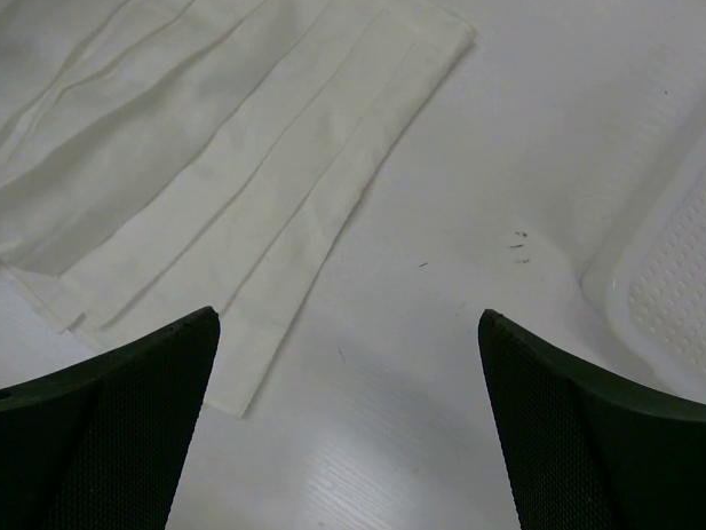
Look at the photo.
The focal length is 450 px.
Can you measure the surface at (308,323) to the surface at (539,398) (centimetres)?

27.6 cm or so.

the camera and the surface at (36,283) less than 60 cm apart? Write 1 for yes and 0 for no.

1

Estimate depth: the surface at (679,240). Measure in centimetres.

Approximately 37.7 cm.

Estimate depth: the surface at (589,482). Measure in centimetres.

About 7.4 cm from the camera.

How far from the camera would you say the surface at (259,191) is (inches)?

13.9 in.

